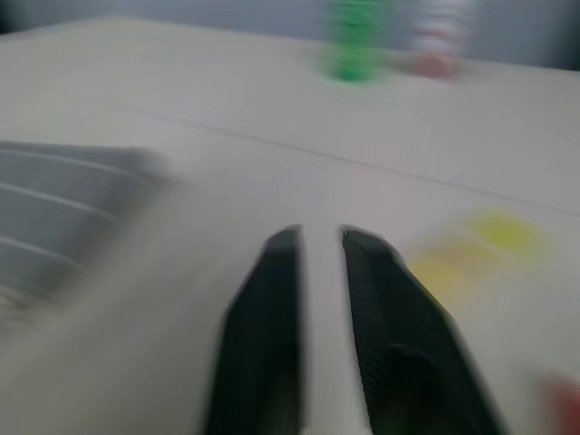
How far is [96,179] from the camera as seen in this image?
26.6 cm

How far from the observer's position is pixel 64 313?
193 millimetres

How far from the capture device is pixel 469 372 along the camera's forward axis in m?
0.062

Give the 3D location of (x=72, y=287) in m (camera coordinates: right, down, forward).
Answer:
(-0.123, 0.041, 0.205)

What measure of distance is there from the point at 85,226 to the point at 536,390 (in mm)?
266

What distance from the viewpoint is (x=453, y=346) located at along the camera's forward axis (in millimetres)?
63

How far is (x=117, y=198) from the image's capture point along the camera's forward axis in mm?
255

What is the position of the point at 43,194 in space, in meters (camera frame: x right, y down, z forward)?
(-0.171, -0.016, 0.249)

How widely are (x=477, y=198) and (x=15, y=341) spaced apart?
32.0 centimetres

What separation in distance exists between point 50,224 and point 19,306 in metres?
0.058

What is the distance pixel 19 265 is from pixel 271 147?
0.233 m

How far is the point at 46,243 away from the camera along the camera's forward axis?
220mm

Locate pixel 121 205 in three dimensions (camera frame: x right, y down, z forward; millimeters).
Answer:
(-115, -8, 251)

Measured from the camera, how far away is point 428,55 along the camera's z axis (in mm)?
480

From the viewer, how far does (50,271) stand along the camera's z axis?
0.689 feet

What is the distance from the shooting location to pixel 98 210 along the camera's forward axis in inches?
9.60
